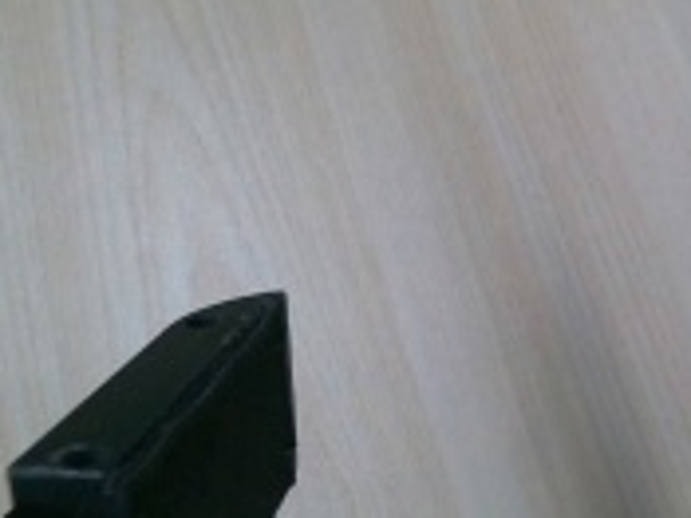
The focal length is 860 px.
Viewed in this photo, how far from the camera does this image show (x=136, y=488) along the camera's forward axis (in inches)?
2.70

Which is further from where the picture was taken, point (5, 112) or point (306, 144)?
point (5, 112)

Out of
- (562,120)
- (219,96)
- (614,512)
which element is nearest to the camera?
(614,512)

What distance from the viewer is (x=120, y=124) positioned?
21.8 centimetres

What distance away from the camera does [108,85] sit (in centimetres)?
22.1

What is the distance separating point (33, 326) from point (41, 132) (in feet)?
0.153

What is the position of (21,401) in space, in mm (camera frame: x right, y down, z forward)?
(-68, 31, 205)

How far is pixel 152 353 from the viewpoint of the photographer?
0.285 feet

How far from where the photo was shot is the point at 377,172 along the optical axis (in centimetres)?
19.8

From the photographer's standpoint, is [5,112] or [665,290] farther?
[5,112]

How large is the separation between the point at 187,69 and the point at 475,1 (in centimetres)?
7.0

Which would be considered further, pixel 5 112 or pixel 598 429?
pixel 5 112

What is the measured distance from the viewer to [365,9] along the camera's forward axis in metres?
0.210

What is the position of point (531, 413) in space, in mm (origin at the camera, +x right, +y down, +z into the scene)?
(38, 32, 175)

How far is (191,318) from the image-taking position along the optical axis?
3.74 inches

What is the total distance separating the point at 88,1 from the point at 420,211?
0.101 metres

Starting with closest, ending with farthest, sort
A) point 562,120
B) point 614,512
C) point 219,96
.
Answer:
point 614,512, point 562,120, point 219,96

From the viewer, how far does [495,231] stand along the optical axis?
0.614ft

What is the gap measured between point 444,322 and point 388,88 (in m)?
0.057

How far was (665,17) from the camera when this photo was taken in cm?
19.0

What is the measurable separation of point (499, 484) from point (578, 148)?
7.5 cm

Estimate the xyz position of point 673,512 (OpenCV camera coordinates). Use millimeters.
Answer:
(65, 51, 162)

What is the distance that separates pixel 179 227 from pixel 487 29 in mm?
84
